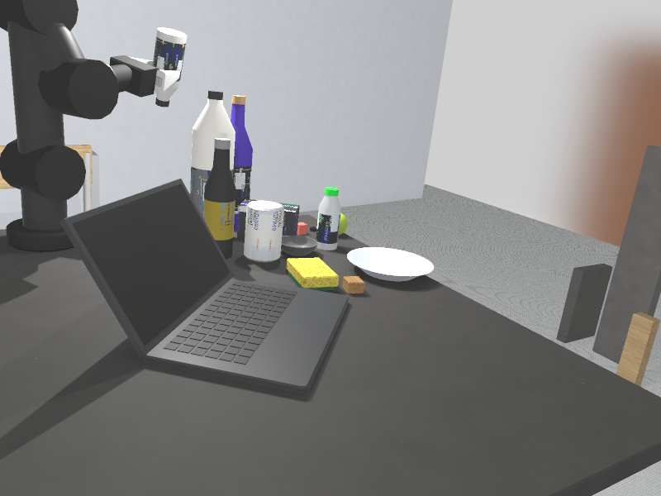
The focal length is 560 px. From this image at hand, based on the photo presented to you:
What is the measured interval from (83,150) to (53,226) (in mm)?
1542

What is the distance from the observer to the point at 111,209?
76.3cm

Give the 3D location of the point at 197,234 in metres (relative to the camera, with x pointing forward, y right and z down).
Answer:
(0.941, -0.222, -0.023)

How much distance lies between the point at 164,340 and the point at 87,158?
1.979 meters

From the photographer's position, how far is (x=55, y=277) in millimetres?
941

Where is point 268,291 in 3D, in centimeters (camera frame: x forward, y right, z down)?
(94.6, -10.3, 7.3)

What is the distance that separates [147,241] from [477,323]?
1.773 feet

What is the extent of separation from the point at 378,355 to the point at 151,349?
0.305 metres

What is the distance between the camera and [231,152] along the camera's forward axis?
3.867 feet

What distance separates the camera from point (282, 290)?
956 mm

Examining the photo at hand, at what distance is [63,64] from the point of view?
3.151 ft

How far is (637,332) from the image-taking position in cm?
260.6

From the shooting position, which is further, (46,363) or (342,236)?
(342,236)

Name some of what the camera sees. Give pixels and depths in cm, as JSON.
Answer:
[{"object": "bottle", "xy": [221, 198], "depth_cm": 107.4}, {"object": "plate", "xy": [390, 263], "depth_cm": 118.9}, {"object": "laptop", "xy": [199, 295], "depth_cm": 87.2}]

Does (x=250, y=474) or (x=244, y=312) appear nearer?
(x=250, y=474)

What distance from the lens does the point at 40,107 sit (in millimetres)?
993

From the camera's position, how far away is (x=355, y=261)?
1143mm

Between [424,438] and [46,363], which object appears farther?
[46,363]
